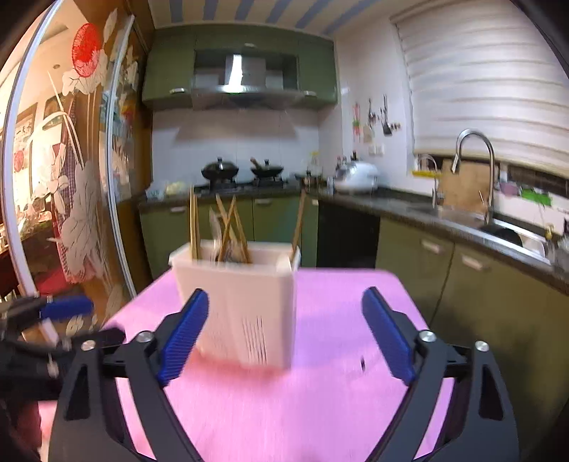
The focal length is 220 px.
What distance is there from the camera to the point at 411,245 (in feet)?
2.549

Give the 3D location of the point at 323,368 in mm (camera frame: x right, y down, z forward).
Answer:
(56, 181, 255)

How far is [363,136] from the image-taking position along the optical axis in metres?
1.678

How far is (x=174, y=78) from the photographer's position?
50.05 inches

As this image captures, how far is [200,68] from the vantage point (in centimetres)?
162.0

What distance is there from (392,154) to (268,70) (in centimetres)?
156.8

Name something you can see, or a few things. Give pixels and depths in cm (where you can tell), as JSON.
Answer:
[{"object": "holder", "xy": [245, 305], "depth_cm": 22.0}, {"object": "glass partition", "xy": [71, 177]}]

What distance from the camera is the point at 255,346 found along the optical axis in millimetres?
242

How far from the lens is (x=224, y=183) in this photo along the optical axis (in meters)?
1.745

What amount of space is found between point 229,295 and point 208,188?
172.2 cm

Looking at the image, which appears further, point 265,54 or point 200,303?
point 265,54

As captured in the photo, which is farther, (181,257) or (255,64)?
(255,64)

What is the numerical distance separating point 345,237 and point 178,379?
1.157 meters

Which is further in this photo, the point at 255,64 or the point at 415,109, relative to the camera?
the point at 255,64

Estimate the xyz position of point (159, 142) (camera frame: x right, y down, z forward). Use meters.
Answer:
(-1.175, -0.878, 1.718)

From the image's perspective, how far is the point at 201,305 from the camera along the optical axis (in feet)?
0.349

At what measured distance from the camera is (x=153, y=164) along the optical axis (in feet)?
5.742

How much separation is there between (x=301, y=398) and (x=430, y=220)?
2.524ft
